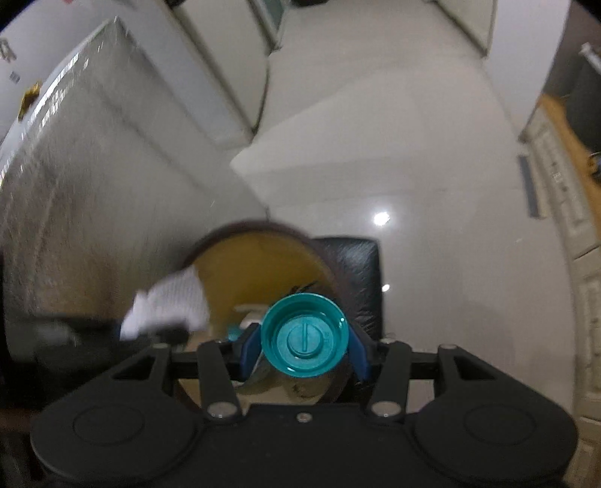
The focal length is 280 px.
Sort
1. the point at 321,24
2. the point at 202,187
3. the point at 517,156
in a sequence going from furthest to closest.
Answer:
the point at 321,24
the point at 517,156
the point at 202,187

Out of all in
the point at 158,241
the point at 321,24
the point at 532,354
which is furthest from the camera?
the point at 321,24

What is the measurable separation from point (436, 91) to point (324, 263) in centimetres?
106.5

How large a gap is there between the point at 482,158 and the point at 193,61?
39.00 inches

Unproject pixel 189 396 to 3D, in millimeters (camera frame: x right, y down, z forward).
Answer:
(-126, 146, 256)

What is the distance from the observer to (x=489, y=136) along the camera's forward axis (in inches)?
31.14

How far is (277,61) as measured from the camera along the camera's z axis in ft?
3.919

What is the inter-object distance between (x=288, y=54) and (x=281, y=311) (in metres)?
1.549

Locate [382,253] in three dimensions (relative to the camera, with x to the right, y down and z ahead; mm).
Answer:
(219, -22, 784)

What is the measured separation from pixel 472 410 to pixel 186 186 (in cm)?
51.2

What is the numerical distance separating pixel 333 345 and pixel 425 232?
732 millimetres

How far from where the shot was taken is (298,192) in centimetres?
91.2

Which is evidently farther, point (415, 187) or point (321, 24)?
point (321, 24)

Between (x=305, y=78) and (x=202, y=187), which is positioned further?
(x=305, y=78)

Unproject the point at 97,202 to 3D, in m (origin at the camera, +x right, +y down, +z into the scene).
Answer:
(-0.260, -0.072, 0.270)

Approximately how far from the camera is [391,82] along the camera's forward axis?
38.05 inches

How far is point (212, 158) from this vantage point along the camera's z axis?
55.3 centimetres

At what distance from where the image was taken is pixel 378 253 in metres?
0.554

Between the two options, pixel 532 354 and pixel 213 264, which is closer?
pixel 213 264

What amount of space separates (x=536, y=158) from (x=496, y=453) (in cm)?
109.0

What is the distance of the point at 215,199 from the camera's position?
560mm

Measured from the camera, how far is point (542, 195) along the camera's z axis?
2.230ft

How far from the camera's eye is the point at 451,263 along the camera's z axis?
0.722 meters
